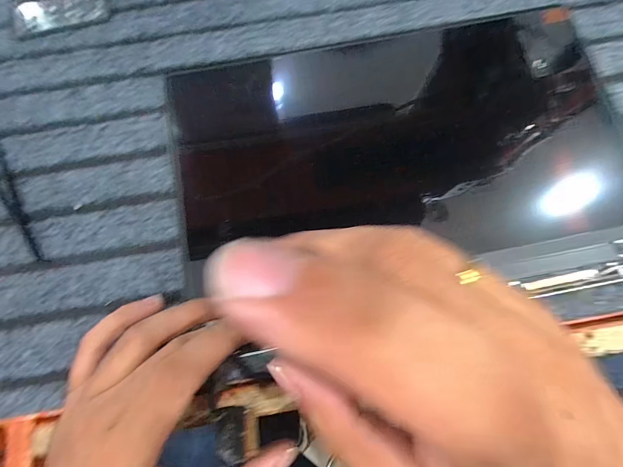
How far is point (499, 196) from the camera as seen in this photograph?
73.6cm

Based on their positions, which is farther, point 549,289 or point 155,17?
point 155,17

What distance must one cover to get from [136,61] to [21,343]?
8.60 inches

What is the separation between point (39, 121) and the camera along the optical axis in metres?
0.23

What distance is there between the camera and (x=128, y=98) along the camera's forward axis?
0.24 metres

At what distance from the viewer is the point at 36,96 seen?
0.24 meters

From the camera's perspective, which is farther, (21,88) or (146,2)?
(146,2)

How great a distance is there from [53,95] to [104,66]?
0.144ft

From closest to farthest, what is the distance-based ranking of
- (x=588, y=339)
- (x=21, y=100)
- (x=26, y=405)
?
1. (x=26, y=405)
2. (x=588, y=339)
3. (x=21, y=100)

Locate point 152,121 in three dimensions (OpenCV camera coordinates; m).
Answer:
(-0.120, -0.085, 0.240)

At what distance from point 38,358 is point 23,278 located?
5.4 cm

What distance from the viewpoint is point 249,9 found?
26.9 cm

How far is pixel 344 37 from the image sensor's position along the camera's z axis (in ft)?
0.87

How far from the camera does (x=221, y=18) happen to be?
265 millimetres

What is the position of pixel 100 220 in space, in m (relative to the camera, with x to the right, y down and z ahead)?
(-0.145, -0.010, 0.218)

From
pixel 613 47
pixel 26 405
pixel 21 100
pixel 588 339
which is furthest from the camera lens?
pixel 613 47

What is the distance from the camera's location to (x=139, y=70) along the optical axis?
0.25 meters

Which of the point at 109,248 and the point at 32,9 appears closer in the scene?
the point at 109,248

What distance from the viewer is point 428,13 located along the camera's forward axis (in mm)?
272

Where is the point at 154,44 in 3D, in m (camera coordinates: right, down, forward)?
(-0.129, -0.155, 0.260)

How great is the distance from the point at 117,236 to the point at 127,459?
0.14 meters

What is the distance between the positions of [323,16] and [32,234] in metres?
0.27

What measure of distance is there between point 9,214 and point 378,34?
30.6cm
